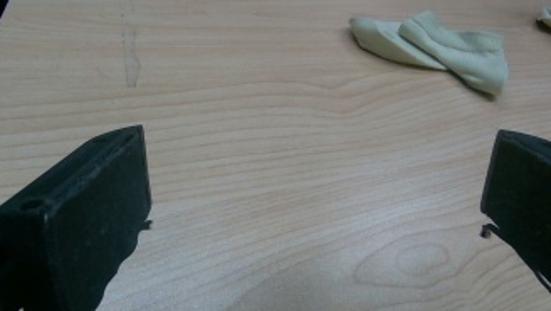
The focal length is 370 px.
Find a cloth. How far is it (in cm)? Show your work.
Pixel: (414, 42)
Opposite edges: (355, 17), (507, 69)
Span in pixels = √((507 − 355)² + (69 − 17)²) = 161 px
Actual span ≈ 11.4 cm
Distance from the camera = focal length × actual span ÷ span in pixels = 370 × 11.4 ÷ 161 = 26.2 cm
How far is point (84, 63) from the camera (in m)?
0.220
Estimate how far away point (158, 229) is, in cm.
14.3
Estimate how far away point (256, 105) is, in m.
0.211
